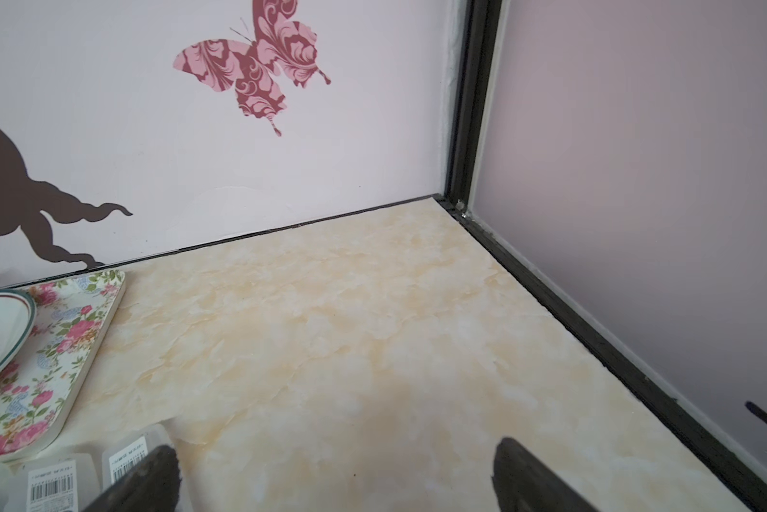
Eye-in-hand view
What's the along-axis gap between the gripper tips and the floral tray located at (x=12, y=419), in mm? 129mm
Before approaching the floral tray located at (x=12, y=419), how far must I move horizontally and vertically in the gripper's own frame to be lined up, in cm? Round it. left by 27cm / down by 13cm
